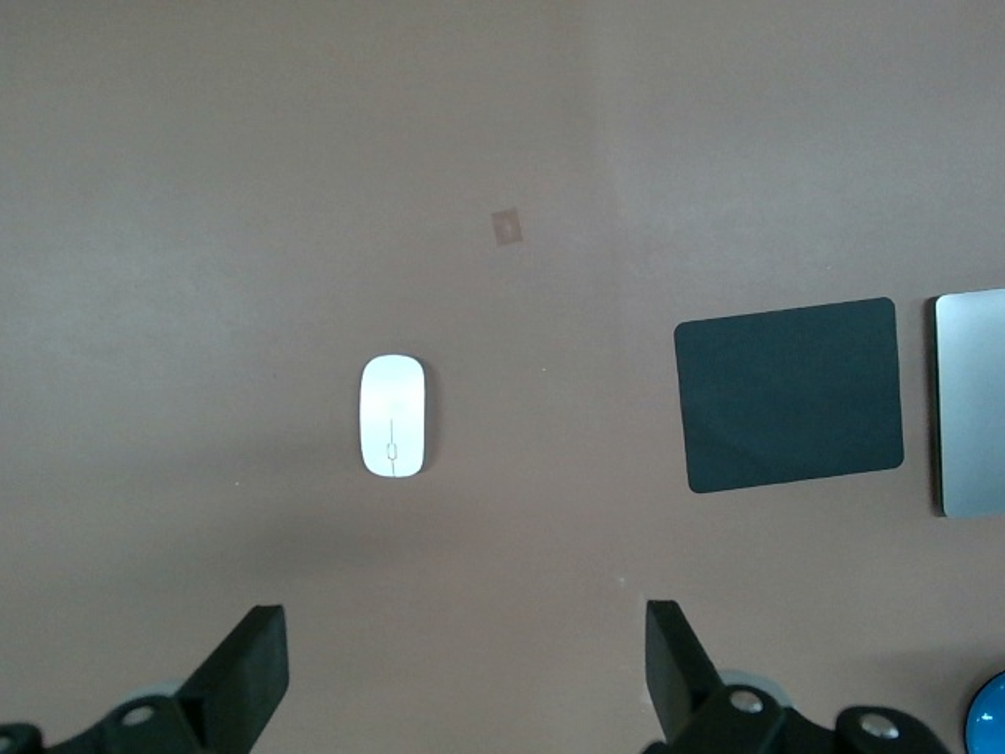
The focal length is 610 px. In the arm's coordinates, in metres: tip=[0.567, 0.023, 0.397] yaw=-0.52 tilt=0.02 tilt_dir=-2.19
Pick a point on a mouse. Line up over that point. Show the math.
Mouse: at (393, 385)
Where the gripper would land: (497, 403)
Offset right in the picture ≈ -0.094 m
Offset up in the picture ≈ 0.019 m
Picture right, in the arm's axes = (cos(yaw), sin(yaw)) = (cos(-0.52), sin(-0.52)) = (0.868, -0.497)
Picture up, in the arm's axes = (-sin(yaw), cos(yaw)) = (0.497, 0.868)
Move = offset right × picture right + offset up × picture up = -0.094 × (0.868, -0.497) + 0.019 × (0.497, 0.868) = (-0.072, 0.063) m
New position = tip + move = (0.567, 0.023) + (-0.072, 0.063) = (0.495, 0.086) m
Distance to move = √((-0.072)² + 0.063²) = 0.096 m
Lined up already (within 0.02 m)? 0.096 ≥ 0.02, so no
